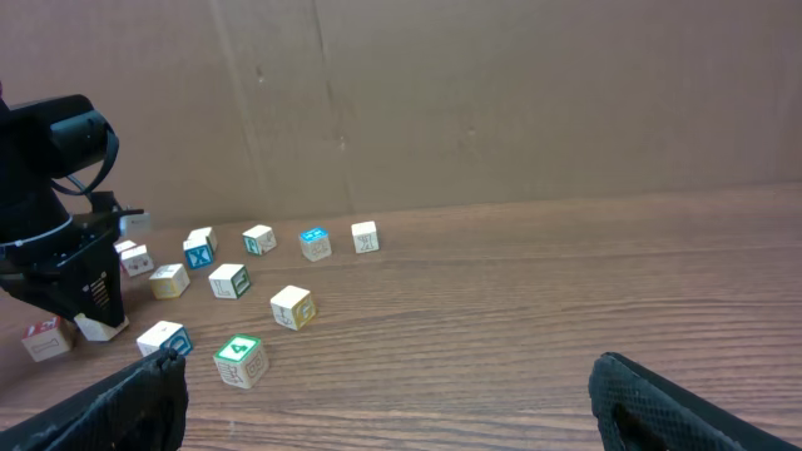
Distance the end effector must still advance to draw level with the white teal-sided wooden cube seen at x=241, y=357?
0.186 m

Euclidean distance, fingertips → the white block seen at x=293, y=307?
0.319 m

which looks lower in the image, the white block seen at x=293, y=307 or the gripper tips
the gripper tips

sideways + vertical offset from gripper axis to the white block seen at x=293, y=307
left 0.102 m and down 0.166 m

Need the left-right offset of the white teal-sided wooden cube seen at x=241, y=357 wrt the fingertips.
left 0.130 m

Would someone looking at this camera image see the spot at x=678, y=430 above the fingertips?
no

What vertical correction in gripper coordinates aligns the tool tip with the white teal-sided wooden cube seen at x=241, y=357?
down 0.169 m

